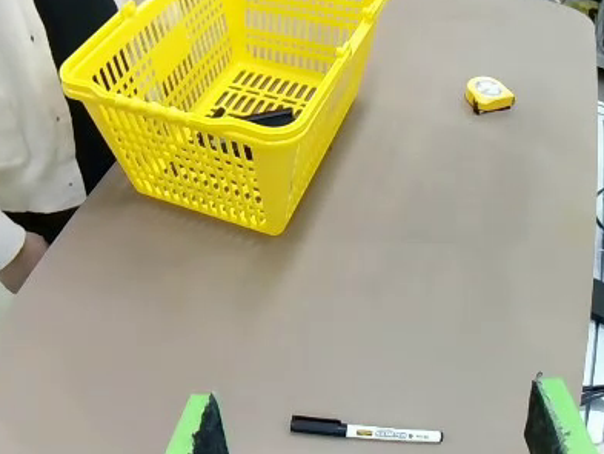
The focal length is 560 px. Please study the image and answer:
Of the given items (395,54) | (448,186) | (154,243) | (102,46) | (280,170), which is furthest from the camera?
(395,54)

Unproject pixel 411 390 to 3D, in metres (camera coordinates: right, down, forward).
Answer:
(0.101, 0.154, 0.502)

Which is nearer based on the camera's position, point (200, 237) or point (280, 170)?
point (280, 170)

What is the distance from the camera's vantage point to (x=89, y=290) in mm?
568

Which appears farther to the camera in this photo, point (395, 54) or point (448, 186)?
point (395, 54)

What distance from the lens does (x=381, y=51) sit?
0.833 metres

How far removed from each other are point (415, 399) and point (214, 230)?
0.284 meters

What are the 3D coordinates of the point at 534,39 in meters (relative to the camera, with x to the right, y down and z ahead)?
(0.402, -0.332, 0.879)

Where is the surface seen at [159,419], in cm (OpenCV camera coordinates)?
(-13.5, 17.7, 48.5)

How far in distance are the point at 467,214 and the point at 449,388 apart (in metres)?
0.221

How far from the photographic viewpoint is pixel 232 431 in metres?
0.478

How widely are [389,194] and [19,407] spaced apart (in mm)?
473

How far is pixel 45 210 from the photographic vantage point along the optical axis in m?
0.738

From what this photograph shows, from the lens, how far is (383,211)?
63.5 centimetres

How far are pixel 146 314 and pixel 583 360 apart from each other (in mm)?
454

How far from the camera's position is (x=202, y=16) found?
2.233 feet

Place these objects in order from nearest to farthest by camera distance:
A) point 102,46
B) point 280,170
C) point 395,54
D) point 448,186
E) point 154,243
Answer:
1. point 280,170
2. point 102,46
3. point 154,243
4. point 448,186
5. point 395,54

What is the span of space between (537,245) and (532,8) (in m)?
0.583

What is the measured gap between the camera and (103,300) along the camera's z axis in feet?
1.837

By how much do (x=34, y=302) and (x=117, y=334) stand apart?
0.110 m

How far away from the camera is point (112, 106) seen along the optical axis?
487 millimetres

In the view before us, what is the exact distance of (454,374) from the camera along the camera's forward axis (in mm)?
511
